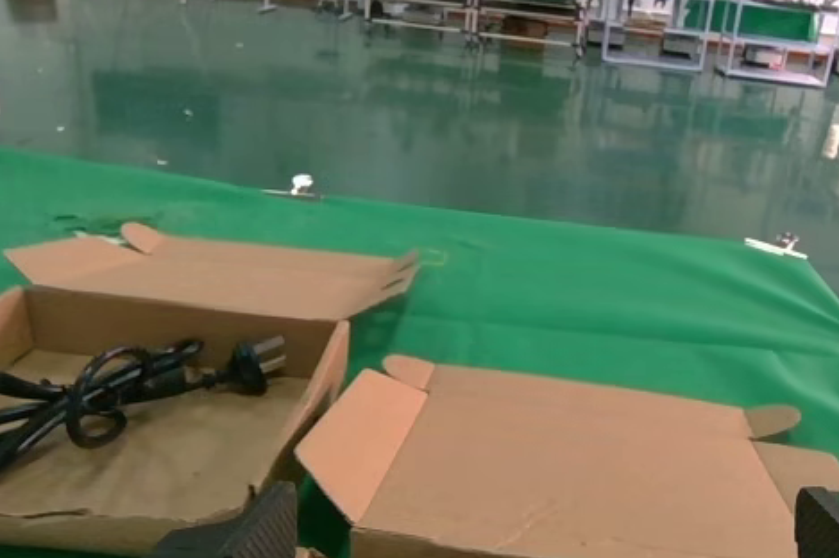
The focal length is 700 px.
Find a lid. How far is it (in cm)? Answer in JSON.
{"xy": [211, 274], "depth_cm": 62.2}
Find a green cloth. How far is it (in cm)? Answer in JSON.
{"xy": [662, 313], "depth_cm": 67.9}
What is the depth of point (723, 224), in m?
3.168
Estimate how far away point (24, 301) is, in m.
0.507
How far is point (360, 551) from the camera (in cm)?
33.3
